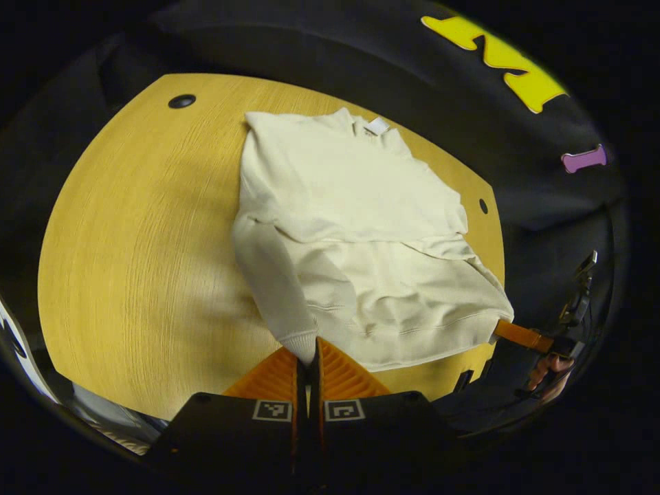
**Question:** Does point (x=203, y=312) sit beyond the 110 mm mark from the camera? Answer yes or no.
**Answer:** Yes

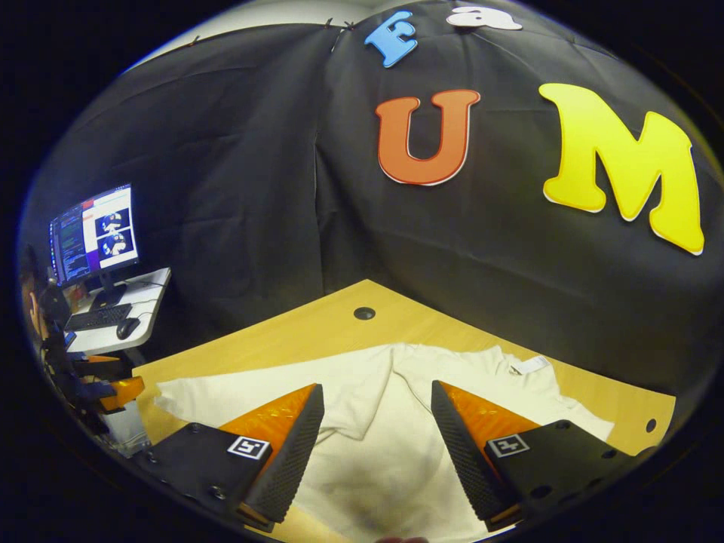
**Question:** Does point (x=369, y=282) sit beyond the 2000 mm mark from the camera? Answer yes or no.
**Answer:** No

